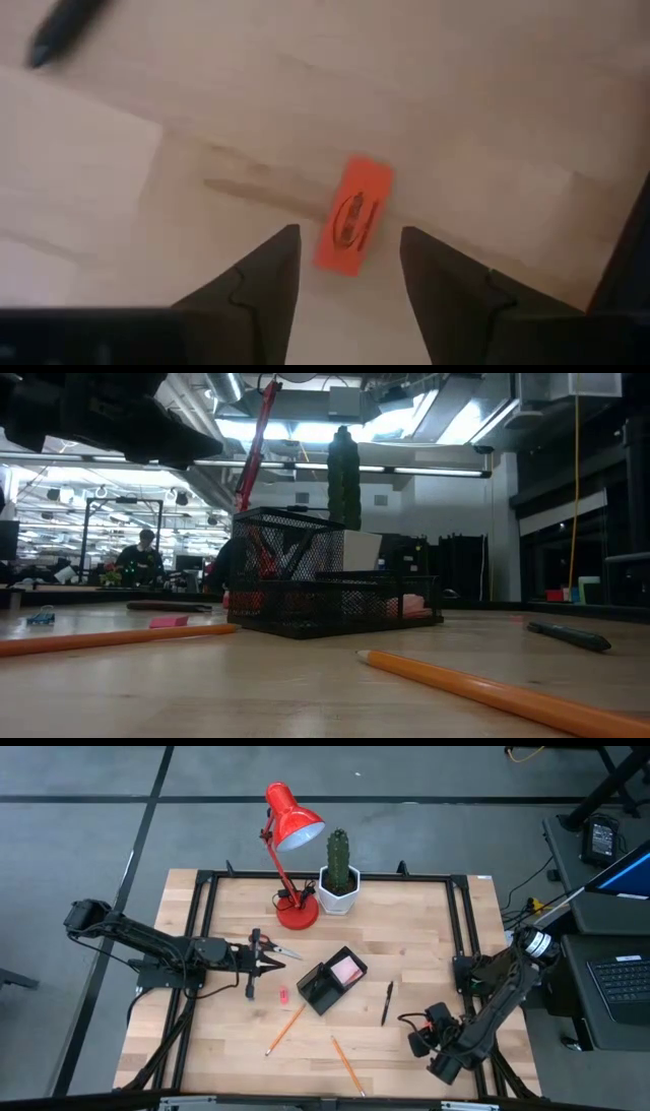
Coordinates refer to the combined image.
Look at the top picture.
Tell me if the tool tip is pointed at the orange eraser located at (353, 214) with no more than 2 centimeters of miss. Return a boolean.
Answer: True
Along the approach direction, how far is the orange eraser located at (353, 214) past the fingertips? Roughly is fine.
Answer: Approx. 4 centimeters
